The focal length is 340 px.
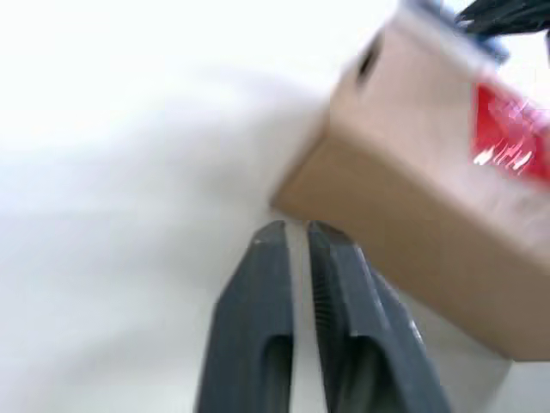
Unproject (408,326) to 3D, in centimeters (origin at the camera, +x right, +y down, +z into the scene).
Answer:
(2.5, 2.1, 6.2)

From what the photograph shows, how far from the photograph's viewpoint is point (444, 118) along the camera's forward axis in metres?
0.115

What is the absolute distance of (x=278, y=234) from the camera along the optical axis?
0.083 meters

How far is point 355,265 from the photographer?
70mm

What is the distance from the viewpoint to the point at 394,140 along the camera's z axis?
0.348 ft

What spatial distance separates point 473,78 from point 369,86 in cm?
5.4

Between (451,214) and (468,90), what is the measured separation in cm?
5.3

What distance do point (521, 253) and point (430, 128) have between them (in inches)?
1.97

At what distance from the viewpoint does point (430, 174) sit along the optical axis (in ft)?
0.344

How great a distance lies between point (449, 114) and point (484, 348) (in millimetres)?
108

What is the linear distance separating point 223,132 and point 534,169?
125 mm

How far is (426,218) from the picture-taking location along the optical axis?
0.373 feet

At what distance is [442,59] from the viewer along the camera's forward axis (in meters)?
0.133

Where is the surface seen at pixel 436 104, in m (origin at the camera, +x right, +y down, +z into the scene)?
(0.056, -0.036, 0.115)

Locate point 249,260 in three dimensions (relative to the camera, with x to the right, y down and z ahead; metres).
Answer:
(-0.005, 0.011, 0.074)

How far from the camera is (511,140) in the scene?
0.411ft

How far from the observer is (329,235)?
0.080 meters

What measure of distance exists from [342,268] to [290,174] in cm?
6.5
